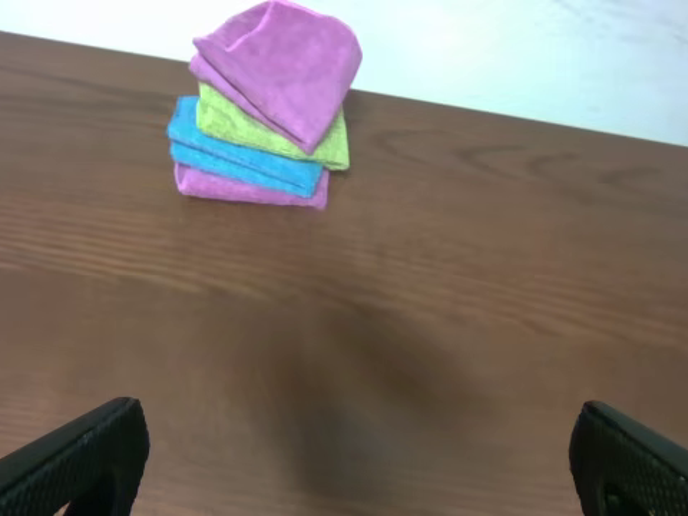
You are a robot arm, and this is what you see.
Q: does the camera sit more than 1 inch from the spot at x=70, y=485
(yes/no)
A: yes
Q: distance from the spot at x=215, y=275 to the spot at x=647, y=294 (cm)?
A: Looks like 45.0 centimeters.
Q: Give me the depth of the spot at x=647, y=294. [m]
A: 0.492 meters, roughly.
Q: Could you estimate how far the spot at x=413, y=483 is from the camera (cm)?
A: Depth: 34.7 centimeters.
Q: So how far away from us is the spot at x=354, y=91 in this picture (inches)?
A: About 25.0 inches.
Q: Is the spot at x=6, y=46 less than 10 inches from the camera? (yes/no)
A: no
